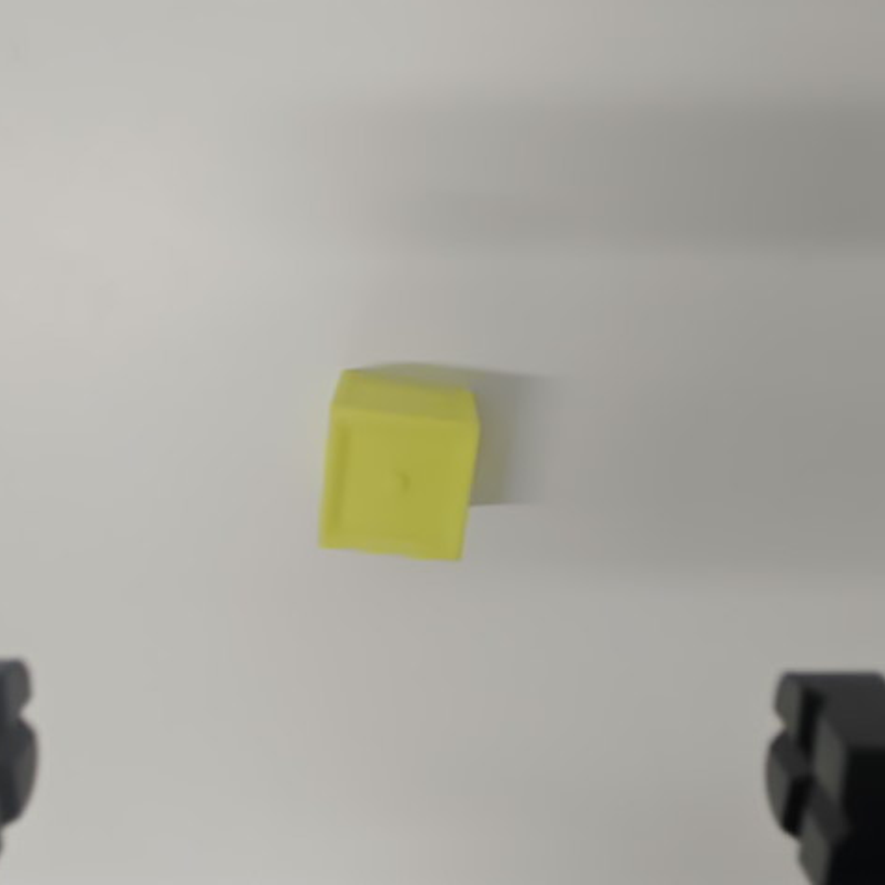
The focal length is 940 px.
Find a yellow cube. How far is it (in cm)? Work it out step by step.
Position in the image: (402, 452)
Opposite edges: (328, 457), (472, 474)
Apparent size = √((472 − 328)² + (474 − 457)²) = 145 px
Physical size ≈ 5.1 cm
Depth = focal length × physical size ÷ apparent size = 940 × 5.1 ÷ 145 = 33.1 cm
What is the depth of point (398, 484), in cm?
33.5
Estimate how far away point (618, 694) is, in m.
0.422
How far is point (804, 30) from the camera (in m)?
0.340
